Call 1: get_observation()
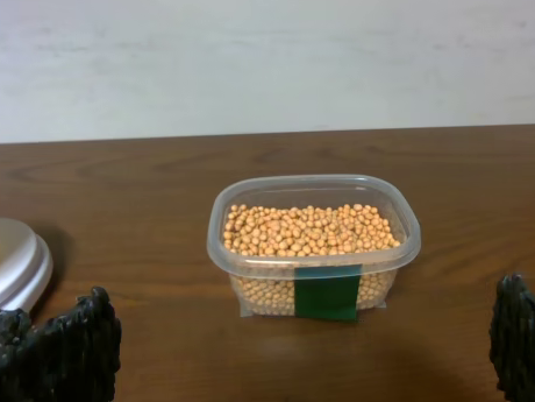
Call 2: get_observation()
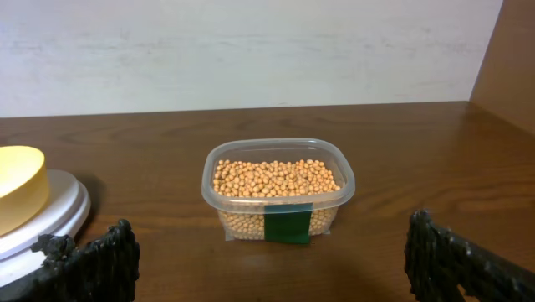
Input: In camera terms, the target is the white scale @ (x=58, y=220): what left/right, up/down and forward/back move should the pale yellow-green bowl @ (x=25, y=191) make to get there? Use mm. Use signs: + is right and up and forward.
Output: +14, -34, +23
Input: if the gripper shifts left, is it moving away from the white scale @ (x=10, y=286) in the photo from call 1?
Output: no
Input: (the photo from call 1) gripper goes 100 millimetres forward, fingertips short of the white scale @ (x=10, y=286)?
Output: yes
